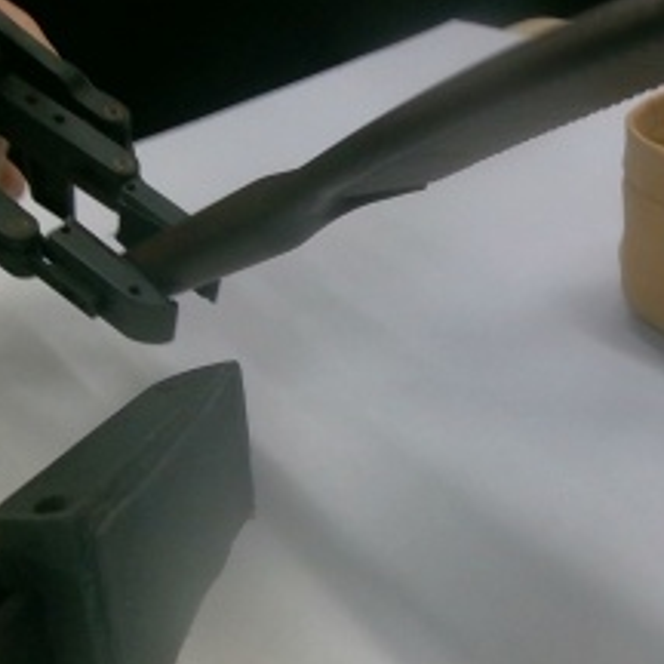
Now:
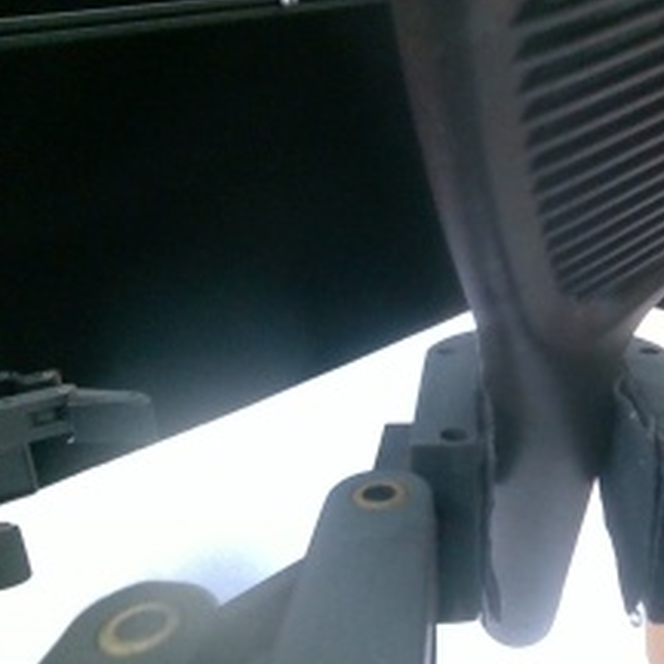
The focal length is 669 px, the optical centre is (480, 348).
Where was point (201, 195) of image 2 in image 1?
out of view
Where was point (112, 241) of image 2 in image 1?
out of view
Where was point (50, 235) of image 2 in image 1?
out of view
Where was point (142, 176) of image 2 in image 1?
out of view
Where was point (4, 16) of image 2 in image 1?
out of view
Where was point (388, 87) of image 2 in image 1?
out of view
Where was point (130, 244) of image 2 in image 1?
out of view
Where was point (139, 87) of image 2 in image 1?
out of view
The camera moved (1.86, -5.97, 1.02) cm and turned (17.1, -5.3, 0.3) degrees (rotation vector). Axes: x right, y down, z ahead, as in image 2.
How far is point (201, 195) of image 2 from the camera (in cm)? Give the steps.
Match in image 1: out of view, so can't triangulate
Depth by eye ≈ 111.0 cm
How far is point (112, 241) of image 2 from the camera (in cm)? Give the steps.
Match in image 1: out of view, so can't triangulate
Depth by eye ≈ 104.3 cm
